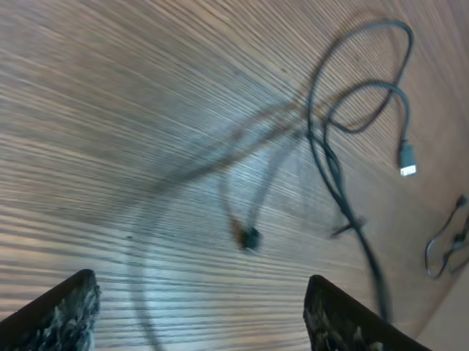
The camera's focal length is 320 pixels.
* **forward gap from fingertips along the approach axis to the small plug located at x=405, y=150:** 10 inches
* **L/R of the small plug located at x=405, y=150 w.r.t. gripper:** right
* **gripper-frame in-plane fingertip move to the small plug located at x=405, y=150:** right 9 inches; down 2 inches
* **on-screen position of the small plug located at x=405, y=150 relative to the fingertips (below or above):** above
